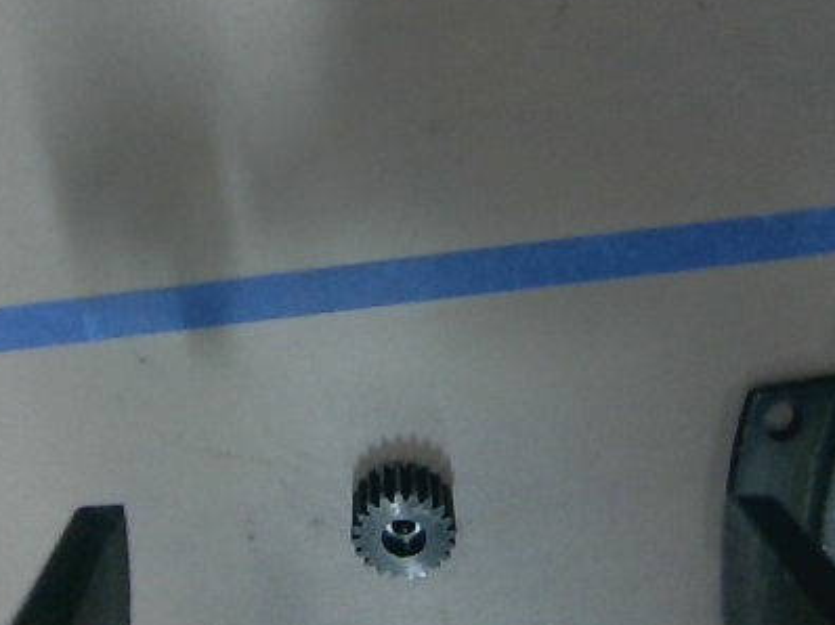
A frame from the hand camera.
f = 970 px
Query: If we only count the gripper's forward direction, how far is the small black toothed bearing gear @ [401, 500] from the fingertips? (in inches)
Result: The remaining forward travel before the fingers are even with the small black toothed bearing gear @ [401, 500] is 1.4 inches.
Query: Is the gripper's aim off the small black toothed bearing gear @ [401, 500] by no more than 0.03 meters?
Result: yes
